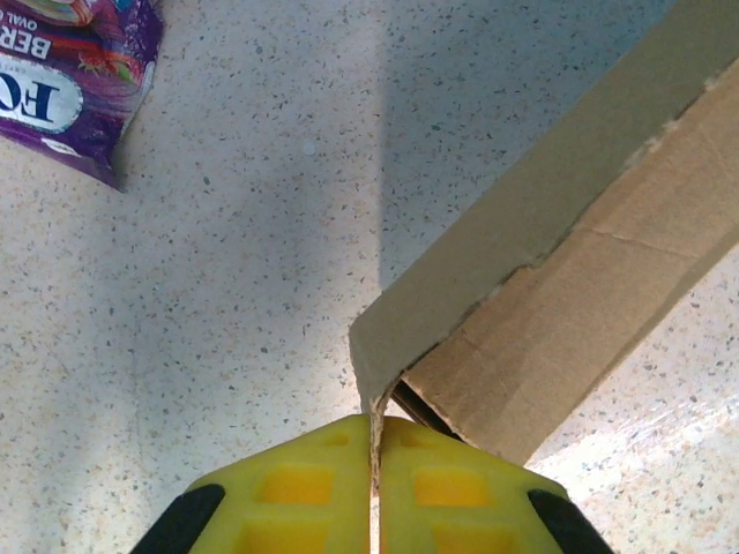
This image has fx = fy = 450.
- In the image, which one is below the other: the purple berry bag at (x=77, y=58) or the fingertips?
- The fingertips appear below the purple berry bag at (x=77, y=58) in the image.
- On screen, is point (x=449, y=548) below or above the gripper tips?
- Point (x=449, y=548) appears below the gripper tips in the image.
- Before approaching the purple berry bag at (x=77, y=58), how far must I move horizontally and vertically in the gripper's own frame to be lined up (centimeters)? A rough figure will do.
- You'd move 17cm left and 7cm up.
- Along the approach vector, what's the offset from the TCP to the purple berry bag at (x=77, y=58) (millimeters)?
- Approx. 207mm.
